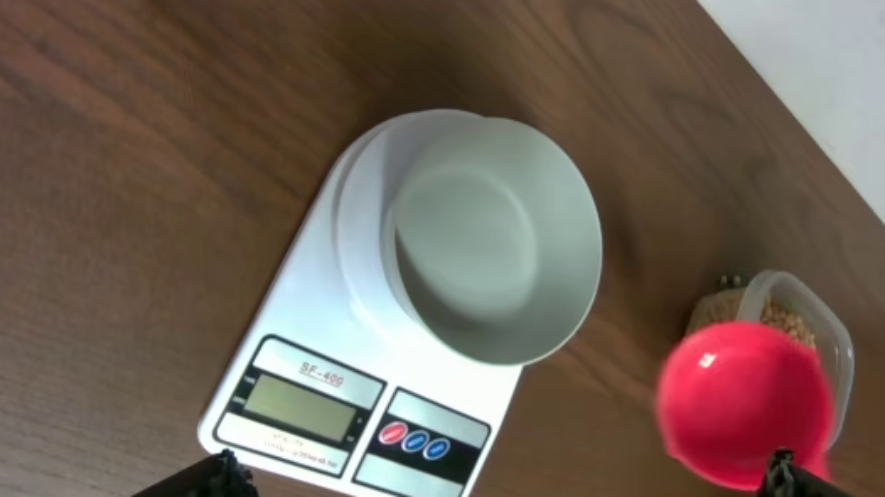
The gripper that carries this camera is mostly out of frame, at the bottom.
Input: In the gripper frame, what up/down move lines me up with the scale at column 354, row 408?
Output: 105 mm down
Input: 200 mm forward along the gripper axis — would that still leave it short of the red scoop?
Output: No
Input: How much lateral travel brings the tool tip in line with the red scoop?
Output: 95 mm to the right
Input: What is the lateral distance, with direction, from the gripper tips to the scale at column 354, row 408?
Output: 81 mm to the left
